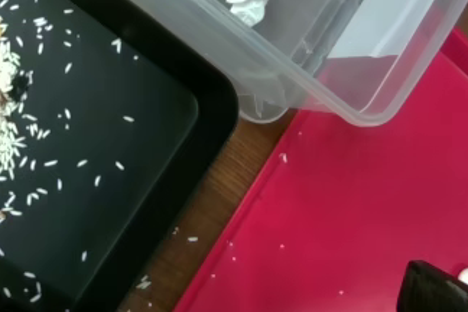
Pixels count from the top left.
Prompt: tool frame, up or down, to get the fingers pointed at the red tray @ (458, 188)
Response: In gripper coordinates, pointing straight at the red tray @ (458, 188) requires the gripper to move down.

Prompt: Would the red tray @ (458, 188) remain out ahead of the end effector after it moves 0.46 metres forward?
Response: no

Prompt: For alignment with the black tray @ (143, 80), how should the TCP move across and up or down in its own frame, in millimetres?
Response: It's 20 millimetres to the left and 36 millimetres down in the gripper's frame.

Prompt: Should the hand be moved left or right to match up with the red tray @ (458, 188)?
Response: Going by the photo, right.

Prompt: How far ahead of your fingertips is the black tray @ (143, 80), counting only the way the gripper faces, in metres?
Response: 0.206 metres in the pointing direction.

